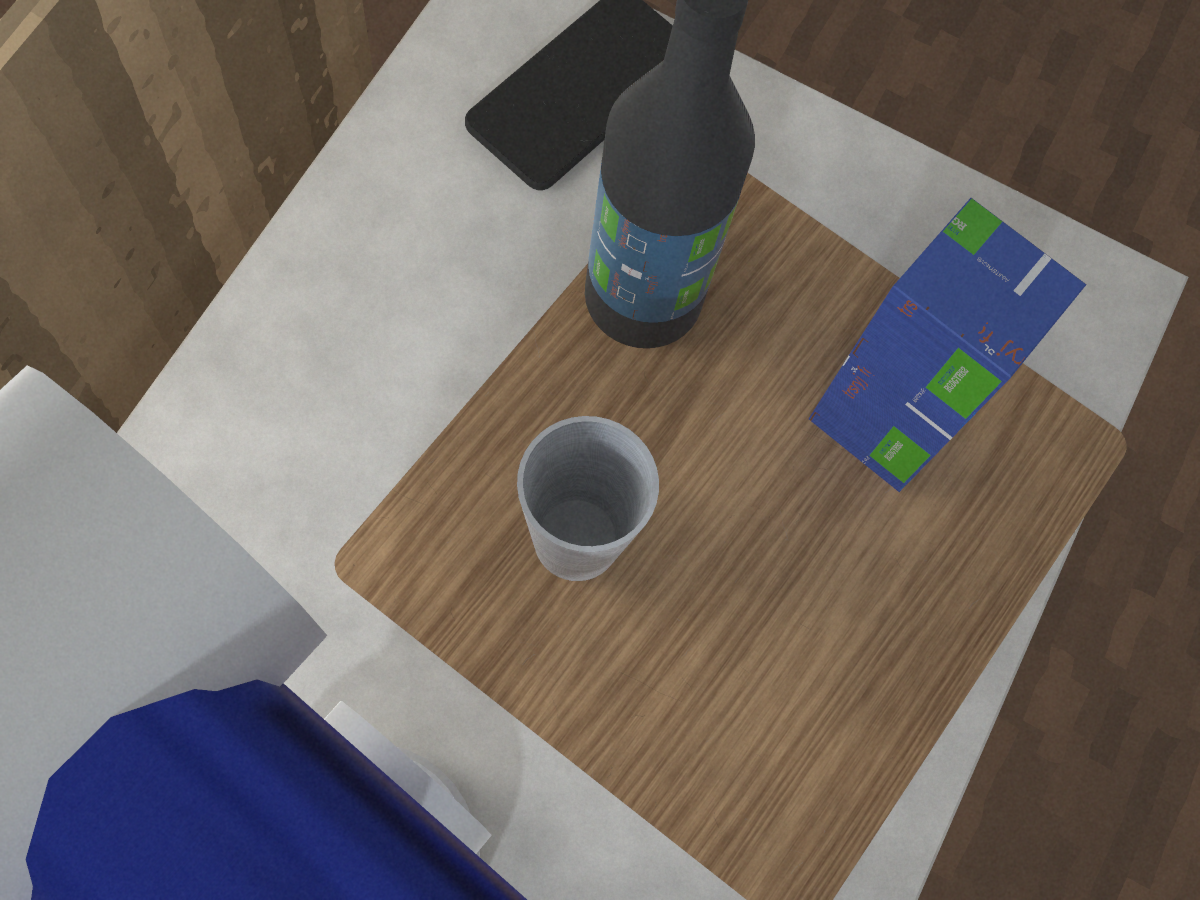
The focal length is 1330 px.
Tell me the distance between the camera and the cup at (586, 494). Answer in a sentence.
The cup at (586, 494) sits about 78.8 cm away.
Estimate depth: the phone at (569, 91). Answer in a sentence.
It's roughly 88.4 cm from the lens.
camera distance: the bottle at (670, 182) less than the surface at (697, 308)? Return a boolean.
True
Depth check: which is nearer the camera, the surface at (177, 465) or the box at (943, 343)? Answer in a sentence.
That's the box at (943, 343).
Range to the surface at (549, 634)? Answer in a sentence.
It's 77.5 cm away.
